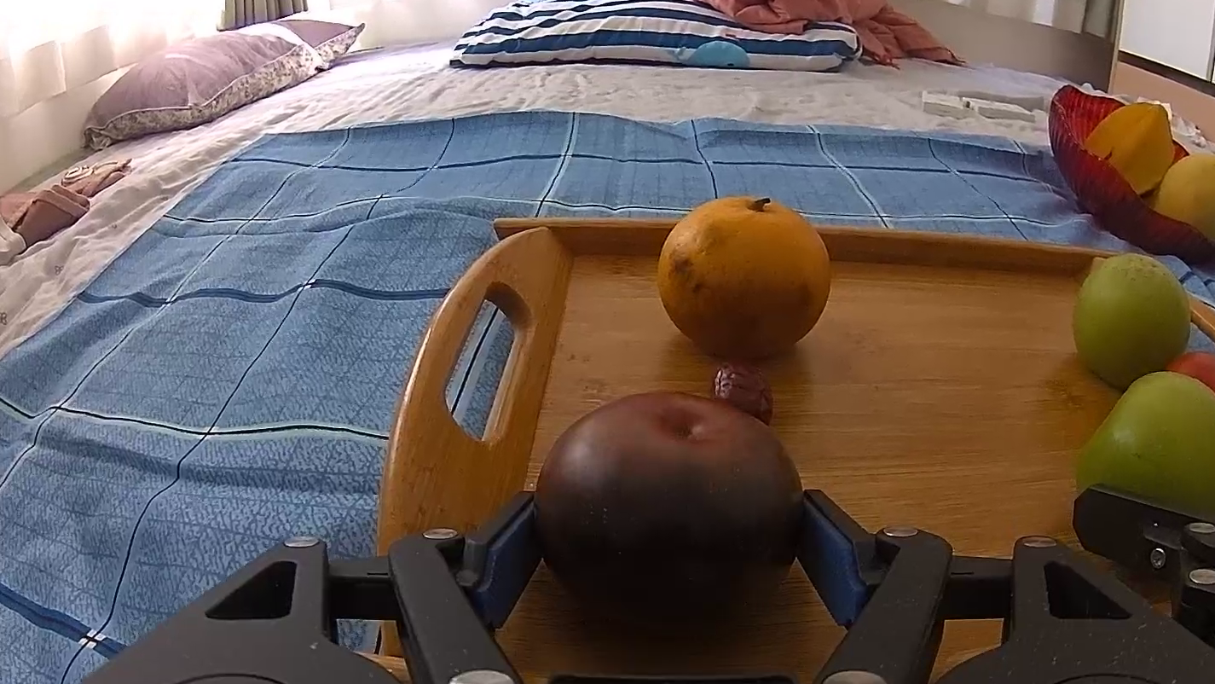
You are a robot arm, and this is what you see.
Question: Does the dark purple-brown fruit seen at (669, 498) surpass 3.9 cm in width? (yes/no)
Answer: yes

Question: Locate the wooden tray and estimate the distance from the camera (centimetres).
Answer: (437, 434), 16.9 cm

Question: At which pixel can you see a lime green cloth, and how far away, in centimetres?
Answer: I can't find the lime green cloth in this picture.

